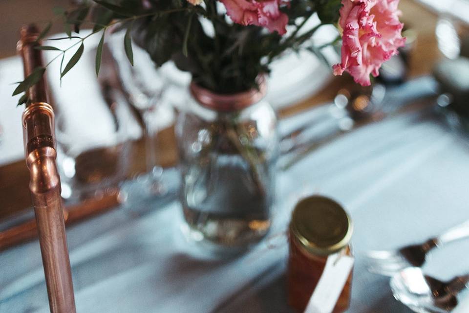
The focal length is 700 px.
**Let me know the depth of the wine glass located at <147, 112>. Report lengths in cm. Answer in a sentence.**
Measured from the camera, the wine glass located at <147, 112> is 76 centimetres away.

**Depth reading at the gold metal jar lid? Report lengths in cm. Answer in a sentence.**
The range from the camera to the gold metal jar lid is 63 centimetres.

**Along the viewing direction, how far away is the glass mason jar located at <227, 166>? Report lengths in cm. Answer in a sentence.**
The distance from the camera to the glass mason jar located at <227, 166> is 72 centimetres.

